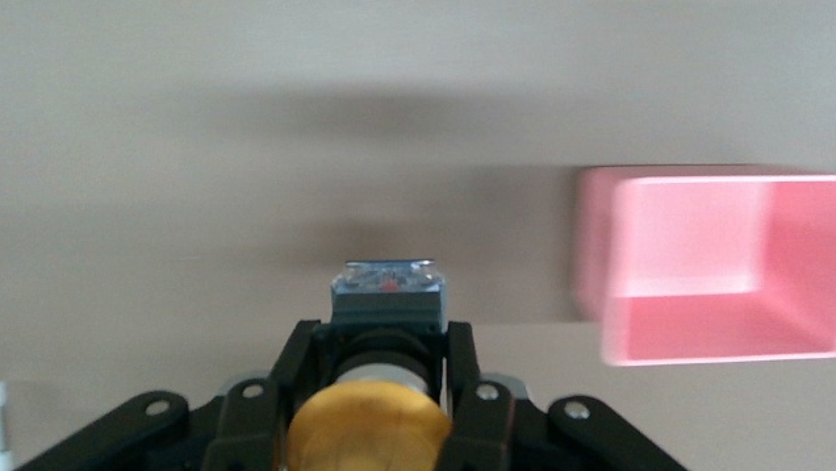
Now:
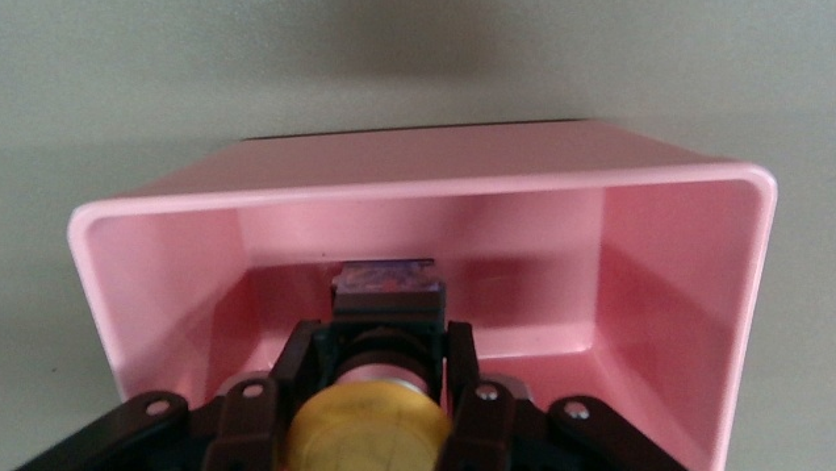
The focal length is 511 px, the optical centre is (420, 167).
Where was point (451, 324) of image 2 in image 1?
on the gripper
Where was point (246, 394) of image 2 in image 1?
on the gripper
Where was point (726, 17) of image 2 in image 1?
[819, 114]
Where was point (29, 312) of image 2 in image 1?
[454, 255]
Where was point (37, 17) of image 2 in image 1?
[505, 98]
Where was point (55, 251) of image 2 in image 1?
[478, 219]
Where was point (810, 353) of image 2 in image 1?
out of view
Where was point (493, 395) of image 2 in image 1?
on the gripper
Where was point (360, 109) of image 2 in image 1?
[647, 150]
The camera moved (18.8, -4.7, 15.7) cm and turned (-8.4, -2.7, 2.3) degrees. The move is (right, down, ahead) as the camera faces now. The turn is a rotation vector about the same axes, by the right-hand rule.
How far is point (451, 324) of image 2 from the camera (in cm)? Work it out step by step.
Match in image 1: it moves with the camera, so can't triangulate
Depth ≈ 15.3 cm
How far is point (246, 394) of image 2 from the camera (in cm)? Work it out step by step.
Match in image 1: it moves with the camera, so can't triangulate
Depth ≈ 11.5 cm
